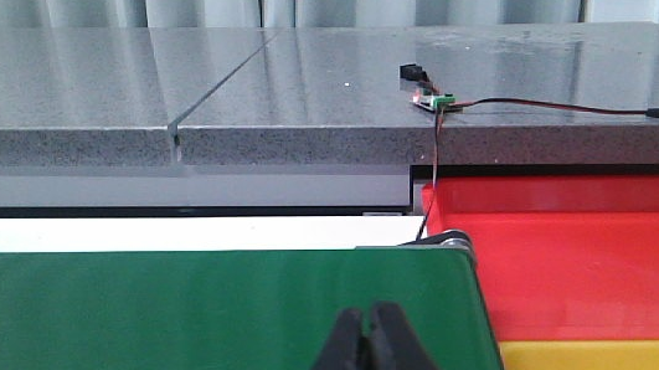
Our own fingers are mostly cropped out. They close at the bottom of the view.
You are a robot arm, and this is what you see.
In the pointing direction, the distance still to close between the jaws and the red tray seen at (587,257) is 36.9 centimeters.
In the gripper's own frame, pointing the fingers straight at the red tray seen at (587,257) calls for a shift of 18.5 centimeters to the right and 16.8 centimeters down.
